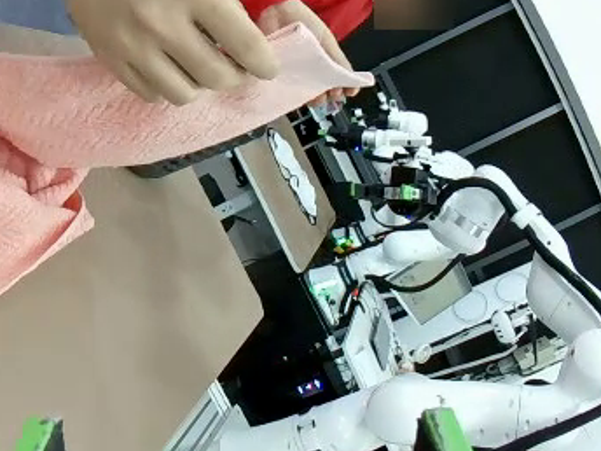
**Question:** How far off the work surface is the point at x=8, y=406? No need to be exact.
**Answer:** 0 centimeters

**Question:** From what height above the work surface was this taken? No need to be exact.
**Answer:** 40 centimeters

